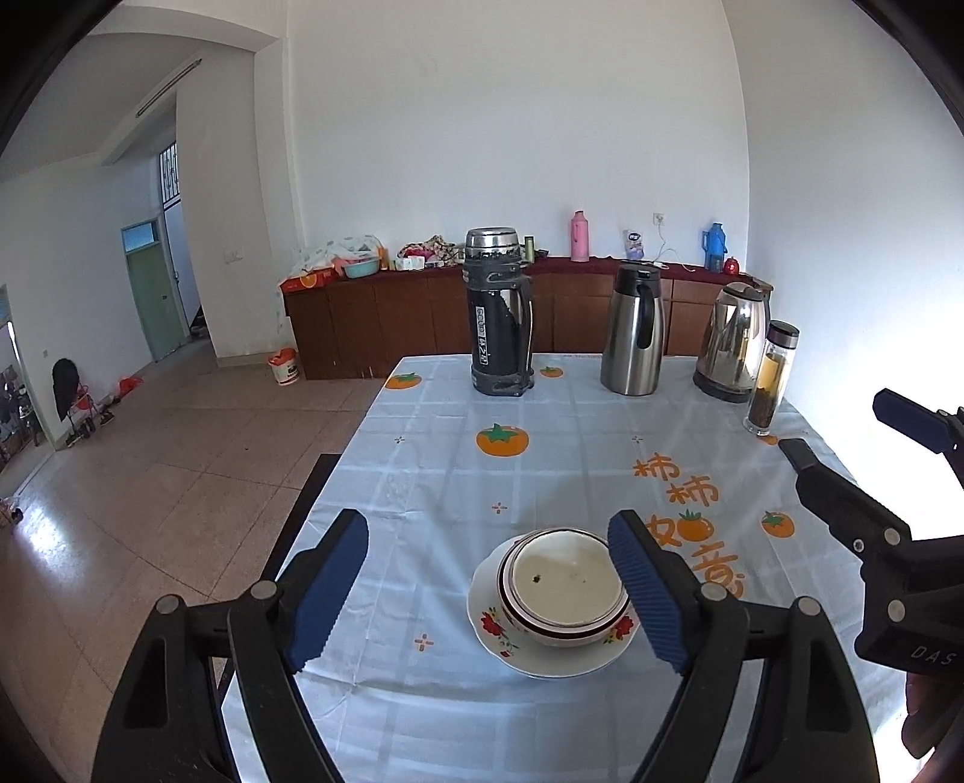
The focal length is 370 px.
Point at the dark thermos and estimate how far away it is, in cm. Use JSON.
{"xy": [499, 312], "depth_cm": 67.6}
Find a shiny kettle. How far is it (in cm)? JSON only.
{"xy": [734, 343], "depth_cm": 65.6}
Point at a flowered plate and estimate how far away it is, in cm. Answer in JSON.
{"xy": [552, 660], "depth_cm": 28.8}
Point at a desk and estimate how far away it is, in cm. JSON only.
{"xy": [543, 476], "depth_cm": 55.3}
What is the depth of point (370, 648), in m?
0.330
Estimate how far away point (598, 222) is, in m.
2.347
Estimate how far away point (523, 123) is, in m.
2.032
